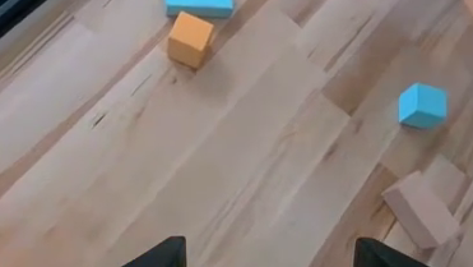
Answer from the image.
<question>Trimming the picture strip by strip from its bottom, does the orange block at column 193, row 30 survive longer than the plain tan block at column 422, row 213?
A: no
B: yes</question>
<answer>B</answer>
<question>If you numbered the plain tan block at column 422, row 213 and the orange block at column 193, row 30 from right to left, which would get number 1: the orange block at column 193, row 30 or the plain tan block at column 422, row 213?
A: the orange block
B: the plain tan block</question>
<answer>B</answer>
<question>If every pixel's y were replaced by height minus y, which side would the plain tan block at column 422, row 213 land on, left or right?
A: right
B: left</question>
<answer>A</answer>
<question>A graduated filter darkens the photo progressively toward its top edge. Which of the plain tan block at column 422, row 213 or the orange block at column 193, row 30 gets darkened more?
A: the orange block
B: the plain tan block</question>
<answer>A</answer>
